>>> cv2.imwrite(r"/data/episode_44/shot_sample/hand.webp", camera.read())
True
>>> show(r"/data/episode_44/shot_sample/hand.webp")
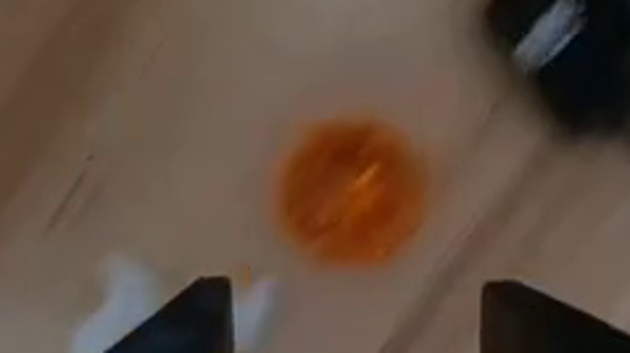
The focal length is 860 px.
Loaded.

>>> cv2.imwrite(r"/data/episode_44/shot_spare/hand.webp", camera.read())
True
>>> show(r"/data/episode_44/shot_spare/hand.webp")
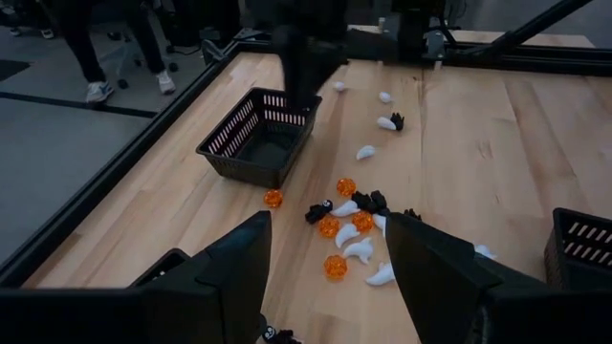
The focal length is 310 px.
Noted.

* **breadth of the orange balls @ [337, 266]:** 2.4 cm
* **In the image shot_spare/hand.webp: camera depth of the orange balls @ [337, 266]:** 30.8 cm
